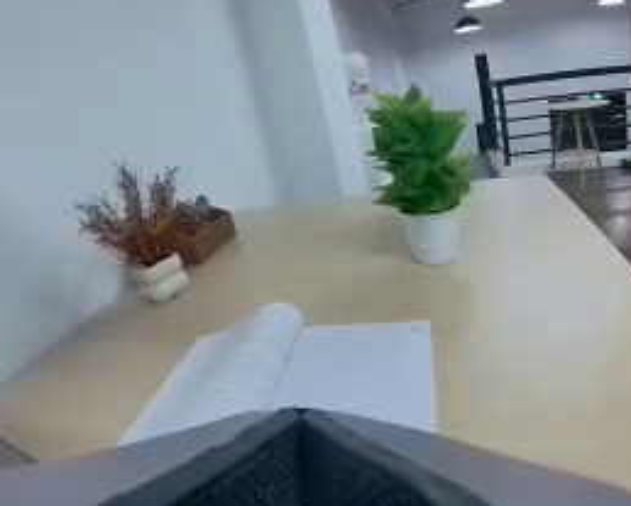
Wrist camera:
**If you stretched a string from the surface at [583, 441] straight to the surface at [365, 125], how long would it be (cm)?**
~222.3 cm

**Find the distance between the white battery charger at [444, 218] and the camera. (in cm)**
white battery charger not found

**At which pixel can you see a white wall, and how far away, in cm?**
[18, 13], 56.5 cm

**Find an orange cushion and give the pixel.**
not in frame

